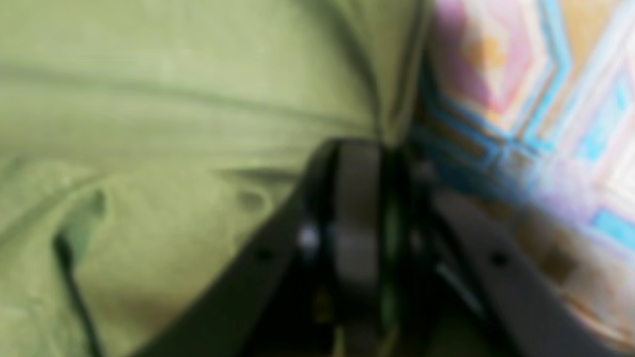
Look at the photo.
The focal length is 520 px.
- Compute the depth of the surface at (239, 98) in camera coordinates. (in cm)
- Looks like 12.5 cm.
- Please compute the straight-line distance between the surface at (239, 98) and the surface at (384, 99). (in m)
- 0.035 m
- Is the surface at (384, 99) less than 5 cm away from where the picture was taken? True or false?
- False.
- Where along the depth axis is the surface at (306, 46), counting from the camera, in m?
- Around 0.118 m.
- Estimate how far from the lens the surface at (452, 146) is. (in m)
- Approximately 0.126 m.
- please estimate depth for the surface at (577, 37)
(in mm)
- 112 mm or so.
